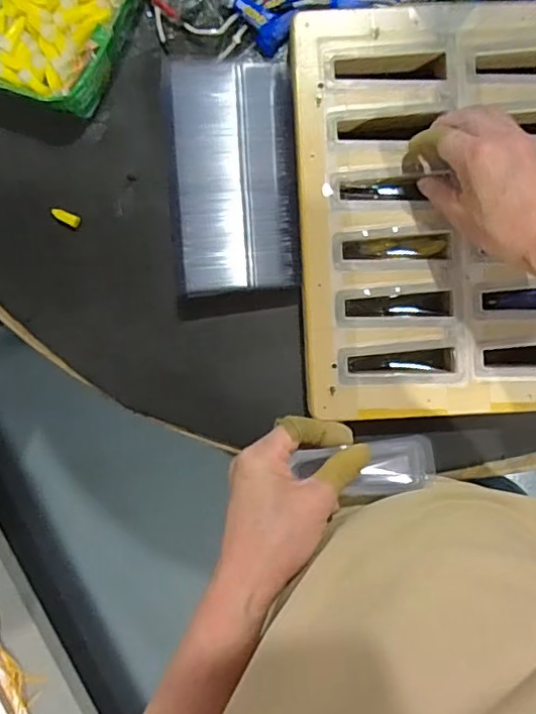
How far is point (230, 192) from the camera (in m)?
0.473
